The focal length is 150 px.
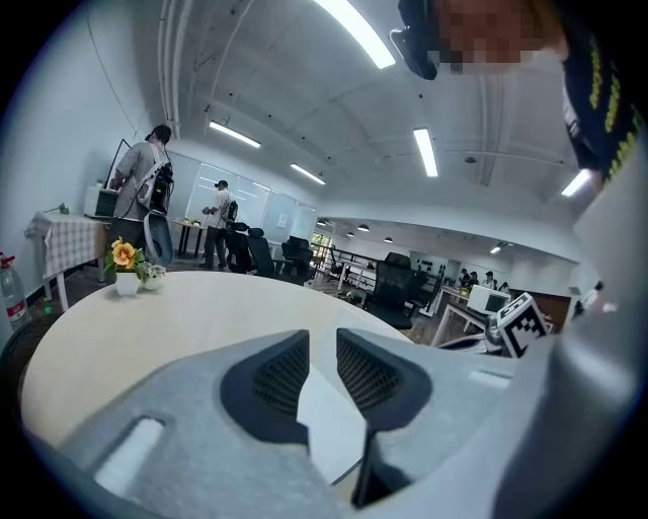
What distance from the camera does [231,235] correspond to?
1.896 meters

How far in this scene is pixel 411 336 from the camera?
2.137 m

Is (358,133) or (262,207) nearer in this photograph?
(358,133)

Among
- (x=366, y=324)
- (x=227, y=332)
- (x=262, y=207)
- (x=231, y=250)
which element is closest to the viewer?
(x=227, y=332)

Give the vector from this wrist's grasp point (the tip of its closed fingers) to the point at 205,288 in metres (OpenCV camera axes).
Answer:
(-0.428, 0.062, 0.349)

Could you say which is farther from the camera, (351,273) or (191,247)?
(351,273)

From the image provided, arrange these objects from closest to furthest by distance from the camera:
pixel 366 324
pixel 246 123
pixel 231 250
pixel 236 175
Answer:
pixel 366 324 → pixel 231 250 → pixel 246 123 → pixel 236 175

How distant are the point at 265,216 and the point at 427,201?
4667mm

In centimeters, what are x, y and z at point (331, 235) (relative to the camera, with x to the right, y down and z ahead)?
(32.2, -77.9, 580.3)

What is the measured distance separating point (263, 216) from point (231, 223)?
276.0 cm

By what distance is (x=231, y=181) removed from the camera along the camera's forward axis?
140.86 inches

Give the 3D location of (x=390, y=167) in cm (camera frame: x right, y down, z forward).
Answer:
(190.6, -250.8, 378.6)

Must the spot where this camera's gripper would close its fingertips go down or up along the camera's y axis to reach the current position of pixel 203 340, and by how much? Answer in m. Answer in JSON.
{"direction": "down", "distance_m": 0.124}

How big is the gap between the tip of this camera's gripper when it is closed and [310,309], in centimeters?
49.2

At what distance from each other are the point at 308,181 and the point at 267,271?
447.0cm

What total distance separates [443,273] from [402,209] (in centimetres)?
279.8

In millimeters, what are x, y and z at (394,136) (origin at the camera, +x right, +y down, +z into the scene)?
(1527, -2571, 2609)

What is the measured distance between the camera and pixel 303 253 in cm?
224.5

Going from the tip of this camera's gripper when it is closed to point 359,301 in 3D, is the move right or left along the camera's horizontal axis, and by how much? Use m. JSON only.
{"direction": "right", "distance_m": 0.732}

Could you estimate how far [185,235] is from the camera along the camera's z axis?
9.362 feet

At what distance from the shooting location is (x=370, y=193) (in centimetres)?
448.9

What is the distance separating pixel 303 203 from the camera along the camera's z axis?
5377 mm

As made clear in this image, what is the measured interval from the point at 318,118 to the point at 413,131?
2.211 meters

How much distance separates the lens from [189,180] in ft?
9.291

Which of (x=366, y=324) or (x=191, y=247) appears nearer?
(x=366, y=324)

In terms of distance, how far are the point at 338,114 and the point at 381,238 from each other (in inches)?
167.35

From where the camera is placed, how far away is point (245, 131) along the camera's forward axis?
312.4 cm
